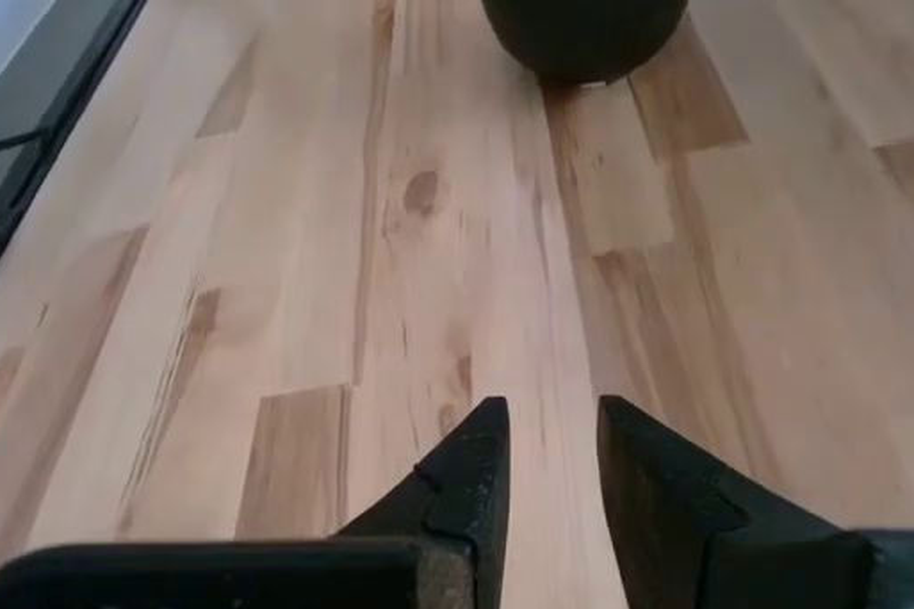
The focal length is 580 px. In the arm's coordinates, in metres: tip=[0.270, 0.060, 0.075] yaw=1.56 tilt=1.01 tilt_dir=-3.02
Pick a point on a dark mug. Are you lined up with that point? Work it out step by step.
Dark mug: pixel (581, 41)
Going straight down, the gripper lands at: (594, 549)
Error right in the image ≈ 0.020 m (measured in the arm's xy plane; from this camera angle, the point appears left of the landing spot)
Error up in the image ≈ 0.214 m
Image right, in the arm's axes = (cos(yaw), sin(yaw)) = (cos(1.56), sin(1.56)) = (0.011, 1.000)
Image up, in the arm's axes = (-sin(yaw), cos(yaw)) = (-1.000, 0.011)
Move = error right · image right + error up · image up = 0.020 · (0.011, 1.000) + 0.214 · (-1.000, 0.011) = (-0.214, 0.022) m
Target = tip + move = (0.270, 0.060) + (-0.214, 0.022) = (0.056, 0.082) m
Distance to move = √((-0.214)² + 0.022²) = 0.215 m
Lined up (within 0.02 m)? 0.215 ≥ 0.02, so no
